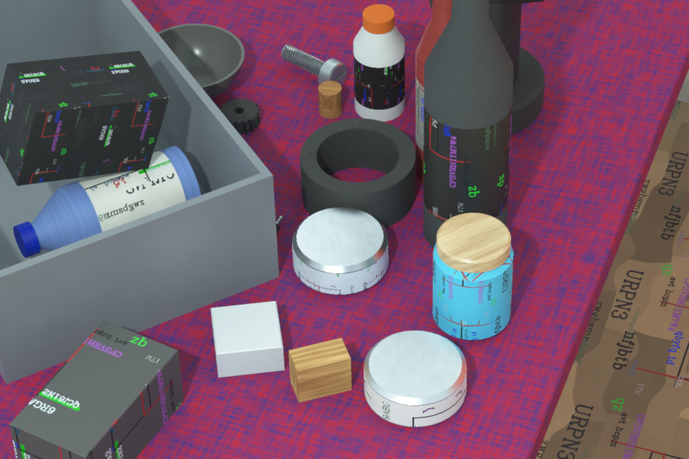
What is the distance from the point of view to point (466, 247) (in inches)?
66.33

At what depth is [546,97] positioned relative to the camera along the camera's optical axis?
1981 mm

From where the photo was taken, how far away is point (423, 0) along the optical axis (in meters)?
2.102

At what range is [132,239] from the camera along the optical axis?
168.4cm

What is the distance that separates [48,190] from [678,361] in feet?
4.158

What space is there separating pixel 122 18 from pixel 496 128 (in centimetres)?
41.4

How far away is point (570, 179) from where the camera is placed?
1890 millimetres

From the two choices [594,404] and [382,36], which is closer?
[382,36]

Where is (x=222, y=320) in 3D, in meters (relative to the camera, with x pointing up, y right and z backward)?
(-0.078, -0.104, -1.720)

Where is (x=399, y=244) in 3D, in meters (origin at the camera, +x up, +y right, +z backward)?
(-0.014, 0.050, -1.829)

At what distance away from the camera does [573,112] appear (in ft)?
6.437

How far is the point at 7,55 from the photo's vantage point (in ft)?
6.501

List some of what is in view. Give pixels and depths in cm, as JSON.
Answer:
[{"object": "cylinder", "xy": [330, 100], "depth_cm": 194.7}, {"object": "block", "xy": [320, 370], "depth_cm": 167.2}]

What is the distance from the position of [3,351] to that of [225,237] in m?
0.211

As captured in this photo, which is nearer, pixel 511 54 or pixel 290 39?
pixel 511 54

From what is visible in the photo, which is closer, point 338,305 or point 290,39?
point 338,305

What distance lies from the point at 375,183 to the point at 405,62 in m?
0.246

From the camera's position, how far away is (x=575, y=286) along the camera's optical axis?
5.856ft
